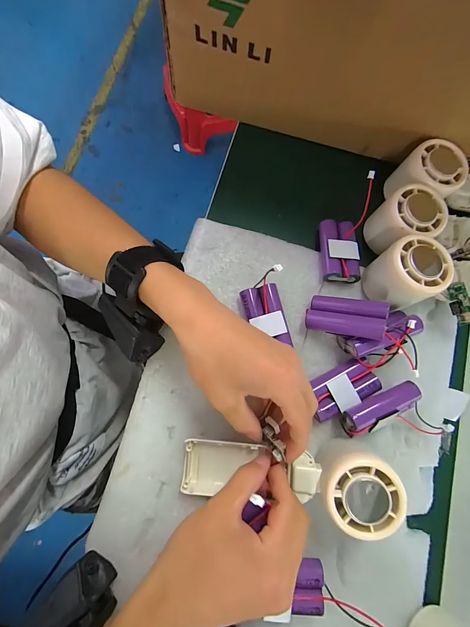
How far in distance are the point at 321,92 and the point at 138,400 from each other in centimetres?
33.3

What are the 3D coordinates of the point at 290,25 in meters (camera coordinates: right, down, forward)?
(0.042, -0.222, 0.230)

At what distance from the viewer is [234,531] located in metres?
0.193

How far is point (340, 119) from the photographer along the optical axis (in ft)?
0.998

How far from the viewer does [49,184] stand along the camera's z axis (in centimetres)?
25.5

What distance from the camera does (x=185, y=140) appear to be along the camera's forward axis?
1.135 meters

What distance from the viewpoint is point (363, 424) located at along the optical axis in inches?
9.65

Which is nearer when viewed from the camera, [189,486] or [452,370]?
[189,486]

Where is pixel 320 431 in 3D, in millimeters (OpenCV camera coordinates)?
(79, 109, 275)

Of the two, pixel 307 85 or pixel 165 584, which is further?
pixel 307 85

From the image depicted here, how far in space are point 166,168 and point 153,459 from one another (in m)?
1.167

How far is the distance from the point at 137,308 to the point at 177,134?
1.148m

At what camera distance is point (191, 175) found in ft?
3.683

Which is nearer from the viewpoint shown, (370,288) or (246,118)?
(370,288)

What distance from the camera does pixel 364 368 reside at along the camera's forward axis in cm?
26.9

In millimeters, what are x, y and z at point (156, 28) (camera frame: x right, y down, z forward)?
(-303, -1097, 1149)

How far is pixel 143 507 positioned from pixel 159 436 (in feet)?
0.181

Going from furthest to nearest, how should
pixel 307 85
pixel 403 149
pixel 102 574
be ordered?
pixel 403 149, pixel 307 85, pixel 102 574

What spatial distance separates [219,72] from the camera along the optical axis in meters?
0.286

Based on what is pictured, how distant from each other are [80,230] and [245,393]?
0.594 feet

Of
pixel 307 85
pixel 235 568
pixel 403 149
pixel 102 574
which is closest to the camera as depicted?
pixel 235 568

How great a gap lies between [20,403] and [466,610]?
403mm

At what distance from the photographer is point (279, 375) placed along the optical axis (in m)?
0.197
